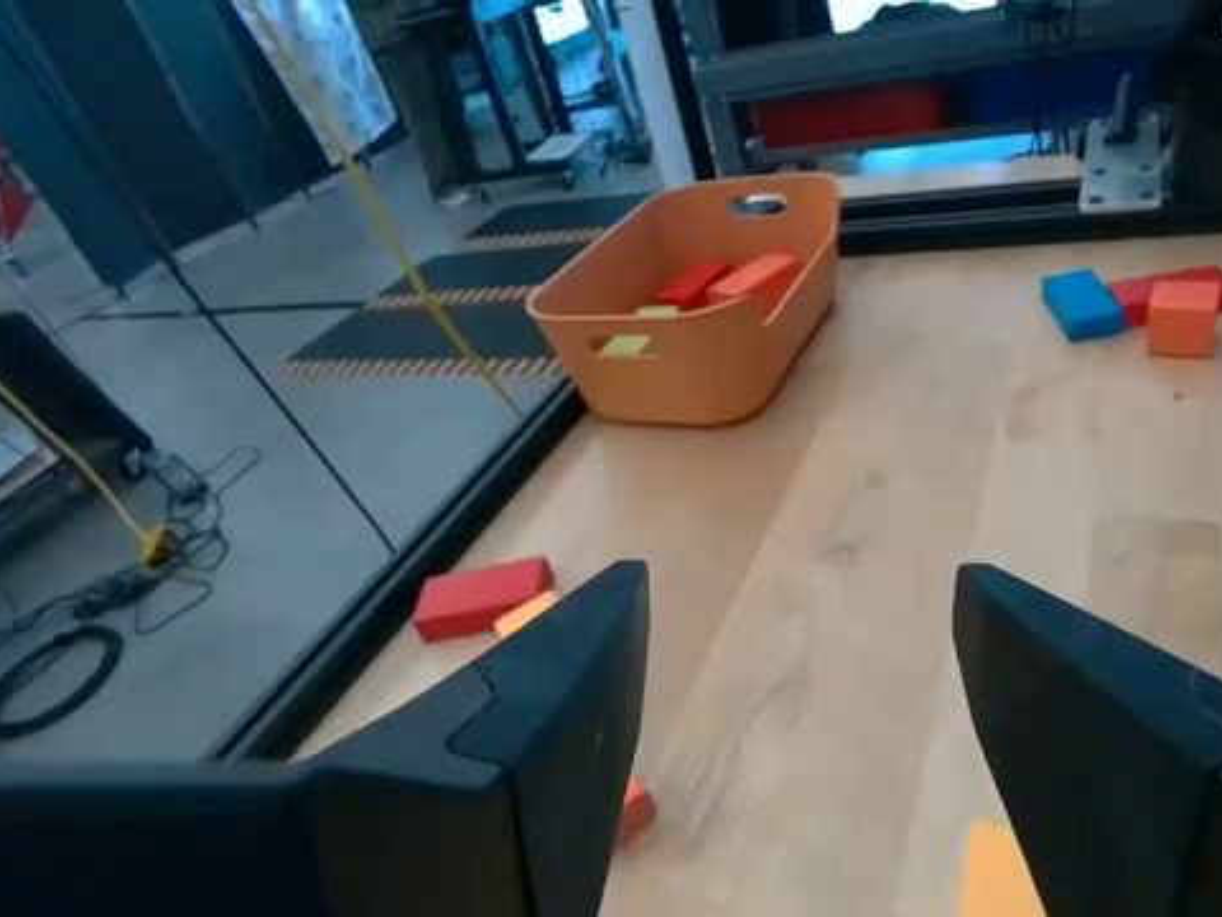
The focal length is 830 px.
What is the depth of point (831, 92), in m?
2.188
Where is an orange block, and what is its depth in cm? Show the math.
Position in the image: (1187, 301)
Opposite edges: (1185, 281), (1185, 355)
Size in the image = 355 - 281 = 74 px
Actual size ≈ 3.8 cm
Depth = focal length · actual size / size in the image = 830 · 3.8 / 74 = 42.6 cm
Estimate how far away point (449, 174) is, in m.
4.149
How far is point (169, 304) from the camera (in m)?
3.909
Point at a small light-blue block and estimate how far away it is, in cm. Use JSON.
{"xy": [1085, 306], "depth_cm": 45.9}
